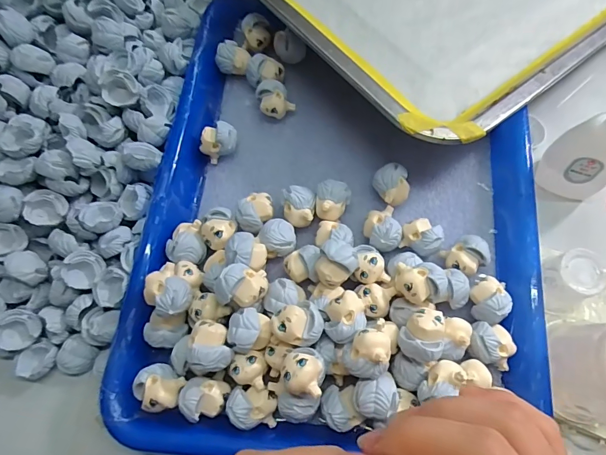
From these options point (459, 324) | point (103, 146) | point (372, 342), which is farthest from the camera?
point (103, 146)

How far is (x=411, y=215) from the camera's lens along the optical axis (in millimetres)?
269

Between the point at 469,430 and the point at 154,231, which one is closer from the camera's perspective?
the point at 469,430

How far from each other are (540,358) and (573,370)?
1.9 cm

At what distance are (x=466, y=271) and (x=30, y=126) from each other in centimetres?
29.4

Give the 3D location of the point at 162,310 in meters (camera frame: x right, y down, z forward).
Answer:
(-0.076, 0.046, 0.223)

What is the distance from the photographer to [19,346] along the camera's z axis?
0.26 meters

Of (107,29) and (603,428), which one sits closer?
(603,428)

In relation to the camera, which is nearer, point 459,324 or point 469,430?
point 469,430

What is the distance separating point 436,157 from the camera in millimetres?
282

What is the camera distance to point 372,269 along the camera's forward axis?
0.23m

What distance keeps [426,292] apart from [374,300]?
3.0cm

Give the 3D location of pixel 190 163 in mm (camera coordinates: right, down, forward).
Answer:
(-79, -46, 290)

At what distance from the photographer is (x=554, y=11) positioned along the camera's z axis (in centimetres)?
29.7

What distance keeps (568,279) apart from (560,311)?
0.04 meters

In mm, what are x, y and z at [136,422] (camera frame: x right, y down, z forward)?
(-91, 108, 226)

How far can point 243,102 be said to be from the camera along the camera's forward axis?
0.32 meters

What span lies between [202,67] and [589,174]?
0.29 meters

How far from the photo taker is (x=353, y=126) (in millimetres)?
292

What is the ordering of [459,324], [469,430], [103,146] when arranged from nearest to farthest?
[469,430]
[459,324]
[103,146]

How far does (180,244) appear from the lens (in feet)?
0.84

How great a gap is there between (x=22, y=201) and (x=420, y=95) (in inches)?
10.48

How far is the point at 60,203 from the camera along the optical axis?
0.903 ft
